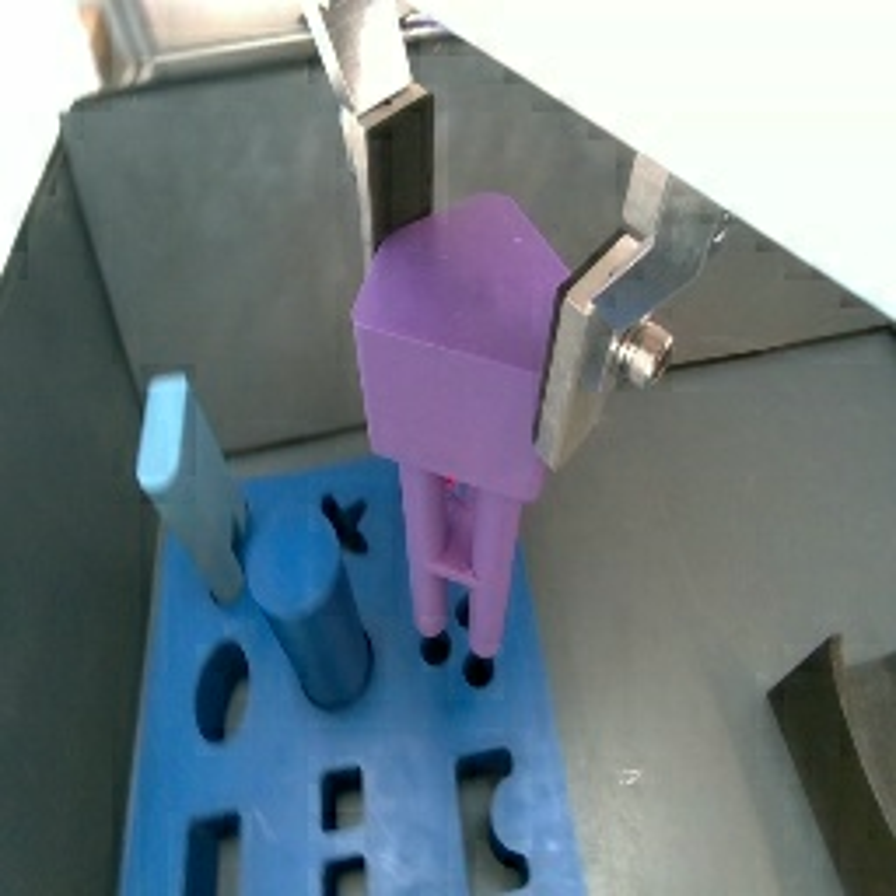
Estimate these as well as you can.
- Planning a pinch grasp: is the blue cylinder narrower than the 8 centimetres finger gap? True or false?
- True.
- If you measured the blue cylinder with a tape, what would you get along its longest side? [centimeters] Reply in plain English.
- 9.9 centimetres or so.
- What distance separates the blue cylinder from the camera? [centimeters] Reply in plain English.
- The depth is 23.5 centimetres.
